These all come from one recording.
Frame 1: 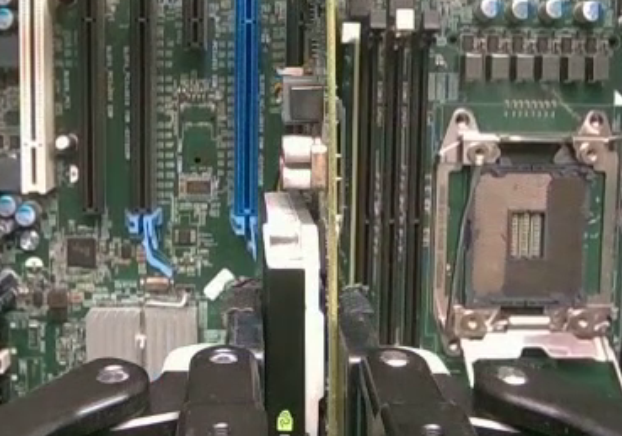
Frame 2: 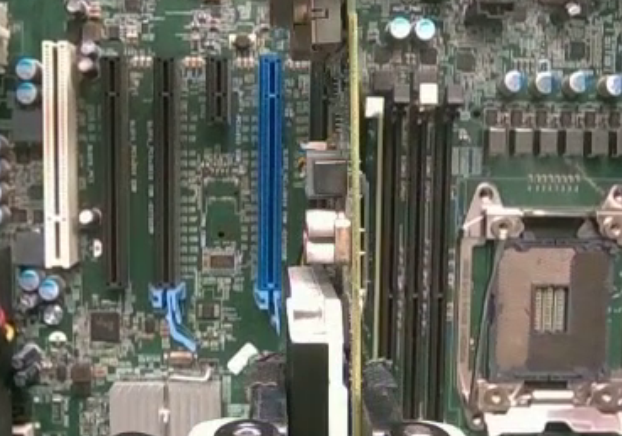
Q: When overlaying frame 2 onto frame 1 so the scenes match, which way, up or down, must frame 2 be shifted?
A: up
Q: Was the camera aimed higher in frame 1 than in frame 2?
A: no
